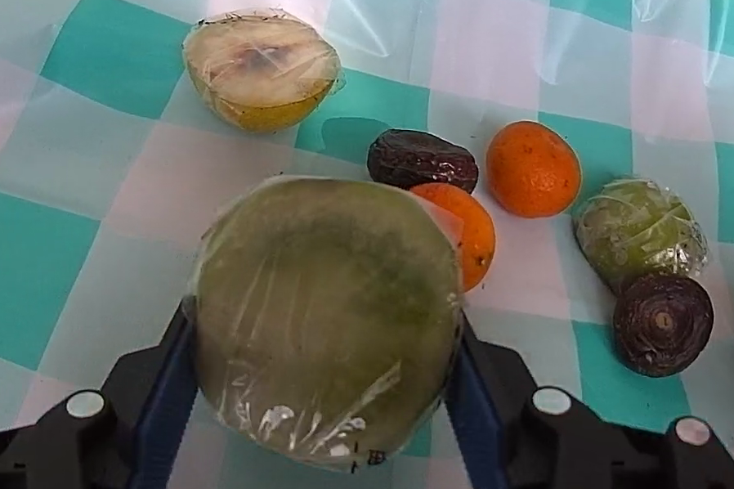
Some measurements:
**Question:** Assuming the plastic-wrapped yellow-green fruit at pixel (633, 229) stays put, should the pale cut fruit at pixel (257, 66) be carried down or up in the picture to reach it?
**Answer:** down

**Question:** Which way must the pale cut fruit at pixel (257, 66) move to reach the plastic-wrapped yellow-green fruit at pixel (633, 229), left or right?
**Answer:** right

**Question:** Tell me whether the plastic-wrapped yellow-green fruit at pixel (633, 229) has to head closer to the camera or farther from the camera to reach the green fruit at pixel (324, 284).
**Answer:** closer

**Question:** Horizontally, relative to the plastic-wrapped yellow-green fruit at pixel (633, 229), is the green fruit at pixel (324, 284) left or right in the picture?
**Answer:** left

